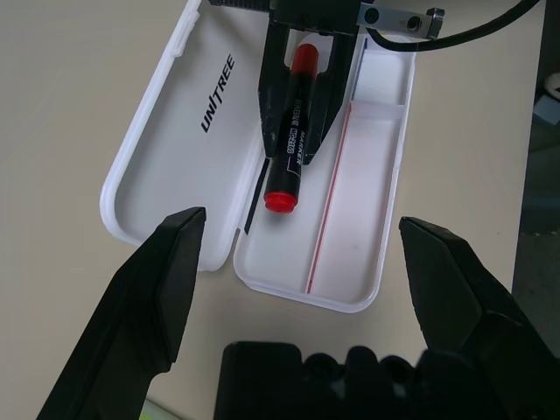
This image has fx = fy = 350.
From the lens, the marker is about 18.5 cm away.
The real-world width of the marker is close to 1.6 cm.
